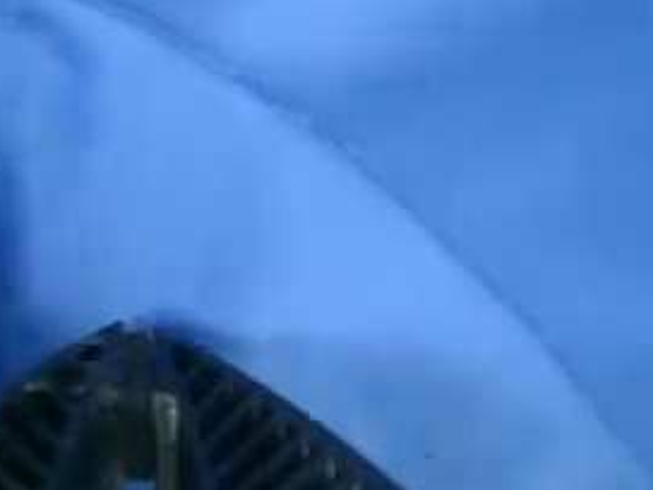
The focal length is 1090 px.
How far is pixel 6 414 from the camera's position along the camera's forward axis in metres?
0.111

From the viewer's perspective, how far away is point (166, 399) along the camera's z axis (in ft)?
0.396

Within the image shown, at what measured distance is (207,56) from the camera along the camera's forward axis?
117mm

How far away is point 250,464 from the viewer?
10.9cm

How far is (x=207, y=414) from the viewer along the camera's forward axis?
116mm

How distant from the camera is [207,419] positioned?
11.5cm

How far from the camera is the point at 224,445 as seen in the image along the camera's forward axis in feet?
0.365
